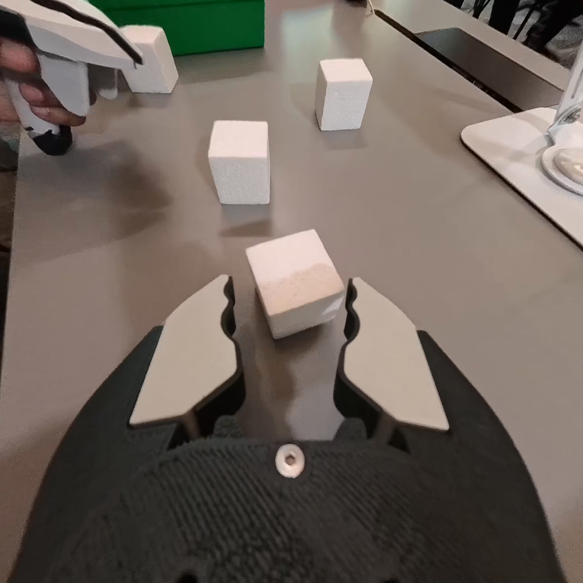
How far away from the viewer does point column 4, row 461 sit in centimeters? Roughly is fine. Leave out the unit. 14
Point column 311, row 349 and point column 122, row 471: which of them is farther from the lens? point column 311, row 349
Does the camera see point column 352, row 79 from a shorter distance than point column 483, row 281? No
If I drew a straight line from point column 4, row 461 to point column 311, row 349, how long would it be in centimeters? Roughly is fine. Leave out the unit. 19
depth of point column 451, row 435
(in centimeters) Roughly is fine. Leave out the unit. 6
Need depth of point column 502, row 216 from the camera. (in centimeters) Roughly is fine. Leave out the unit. 24
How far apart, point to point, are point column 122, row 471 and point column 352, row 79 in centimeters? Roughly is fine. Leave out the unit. 34
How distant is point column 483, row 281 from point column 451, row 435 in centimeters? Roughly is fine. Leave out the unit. 20
